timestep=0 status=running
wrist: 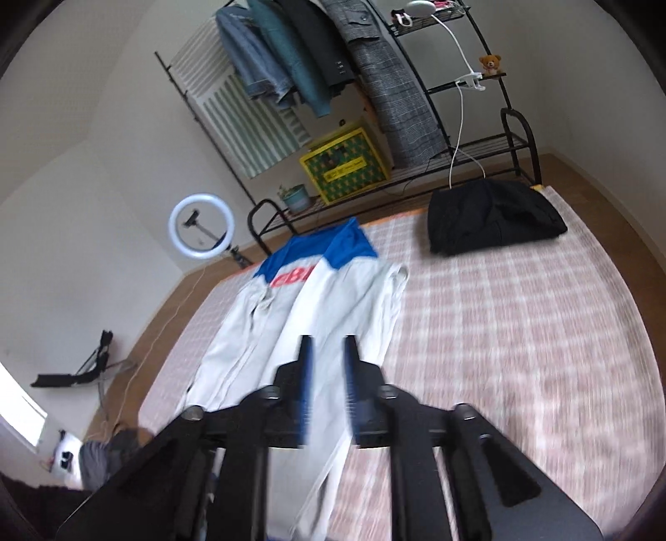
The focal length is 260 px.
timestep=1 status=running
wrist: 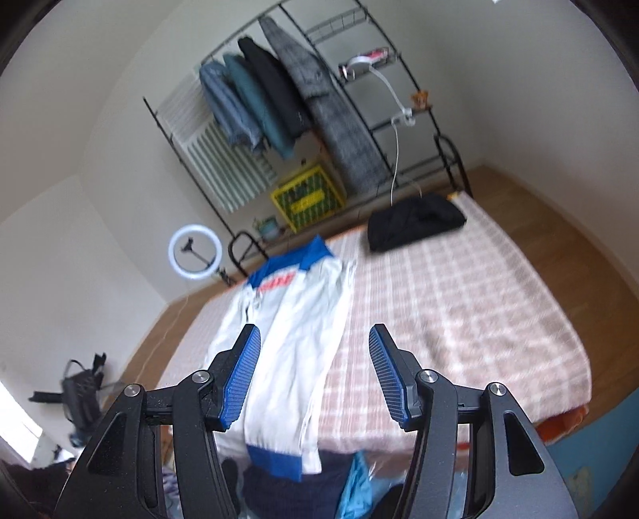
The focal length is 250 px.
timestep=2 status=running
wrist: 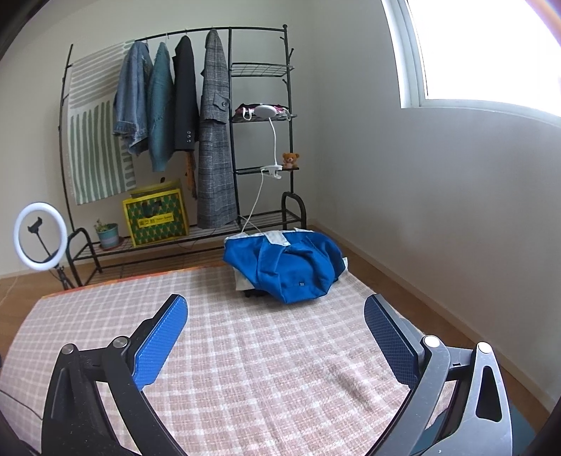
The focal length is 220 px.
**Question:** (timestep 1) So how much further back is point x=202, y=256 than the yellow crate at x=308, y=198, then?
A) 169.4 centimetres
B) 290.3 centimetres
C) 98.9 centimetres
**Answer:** C

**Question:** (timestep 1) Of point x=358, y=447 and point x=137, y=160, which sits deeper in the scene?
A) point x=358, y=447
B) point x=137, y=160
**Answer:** B

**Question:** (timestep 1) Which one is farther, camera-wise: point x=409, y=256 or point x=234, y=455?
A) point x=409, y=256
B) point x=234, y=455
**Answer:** A

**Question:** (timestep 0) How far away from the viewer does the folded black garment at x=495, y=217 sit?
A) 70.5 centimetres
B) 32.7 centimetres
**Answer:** B

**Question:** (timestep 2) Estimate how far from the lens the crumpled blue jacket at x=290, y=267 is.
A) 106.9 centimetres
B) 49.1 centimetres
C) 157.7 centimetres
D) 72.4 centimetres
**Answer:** B

